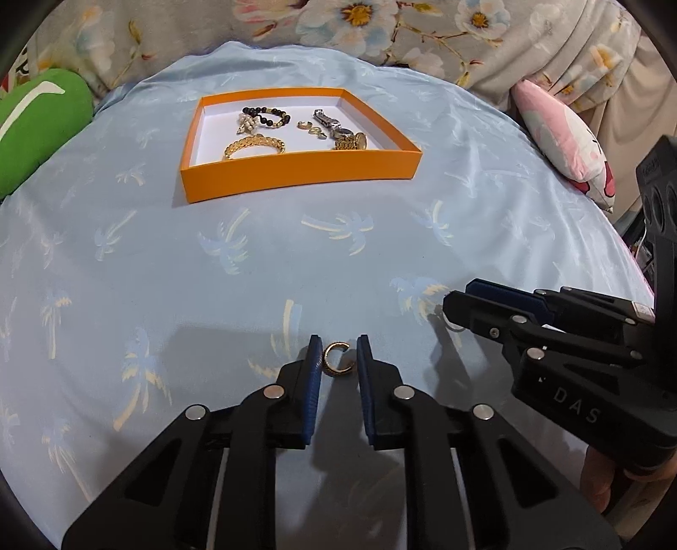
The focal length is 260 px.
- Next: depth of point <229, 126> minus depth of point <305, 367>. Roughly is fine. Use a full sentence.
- The range offset of point <229, 126> beyond point <305, 367> is 0.16 m.
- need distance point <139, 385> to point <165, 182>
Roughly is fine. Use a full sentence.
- Taking depth into account, point <139, 385> and point <165, 182> are 0.17 m apart.
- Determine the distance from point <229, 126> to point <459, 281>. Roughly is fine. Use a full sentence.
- Point <229, 126> and point <459, 281> sit about 0.30 m from each other.
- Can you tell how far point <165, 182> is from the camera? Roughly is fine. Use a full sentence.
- In camera coordinates, point <165, 182> has a depth of 0.19 m.
